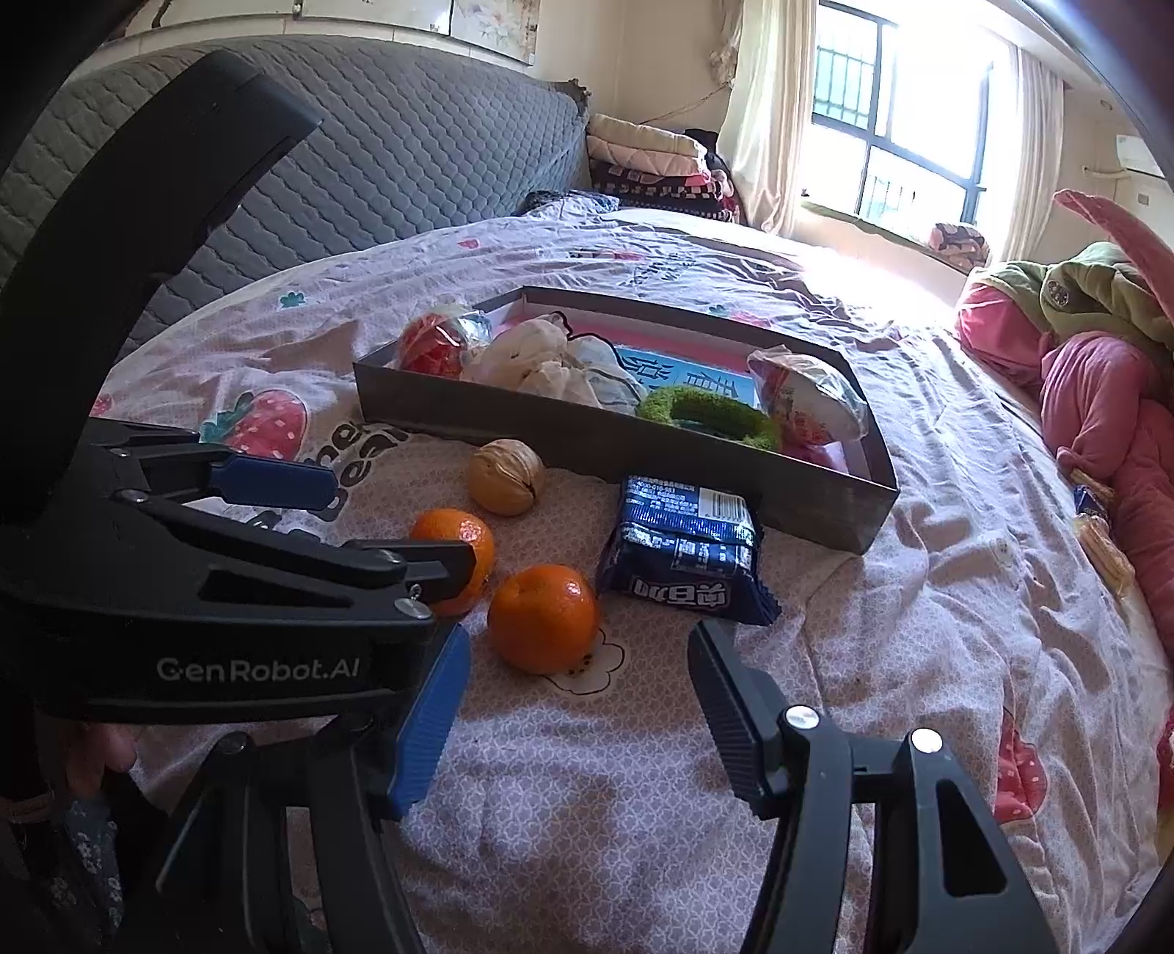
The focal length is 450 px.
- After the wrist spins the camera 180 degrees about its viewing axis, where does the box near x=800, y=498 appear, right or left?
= left
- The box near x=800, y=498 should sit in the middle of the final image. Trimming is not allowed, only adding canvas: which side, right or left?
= right
